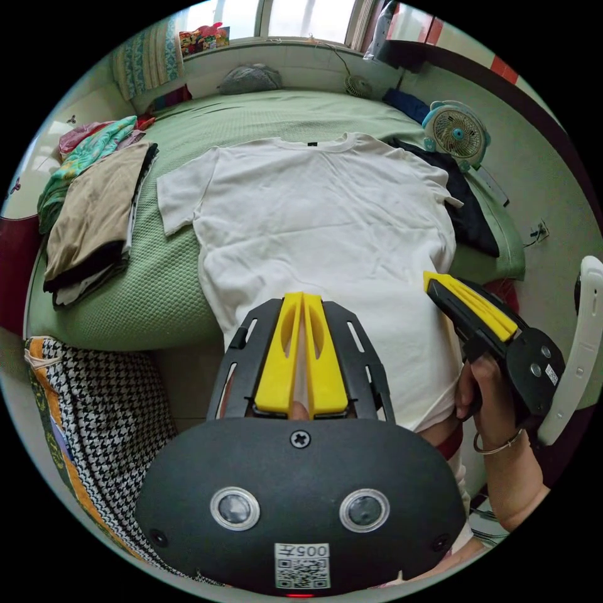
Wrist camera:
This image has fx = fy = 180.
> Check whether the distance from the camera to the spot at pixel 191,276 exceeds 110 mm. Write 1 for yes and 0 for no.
1
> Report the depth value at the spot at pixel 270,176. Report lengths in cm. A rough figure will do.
23 cm
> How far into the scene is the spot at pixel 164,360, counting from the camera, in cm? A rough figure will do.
50 cm
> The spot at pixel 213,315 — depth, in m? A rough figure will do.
0.20 m
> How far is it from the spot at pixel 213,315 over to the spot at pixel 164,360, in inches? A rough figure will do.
21 in
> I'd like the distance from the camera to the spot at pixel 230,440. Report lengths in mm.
45 mm
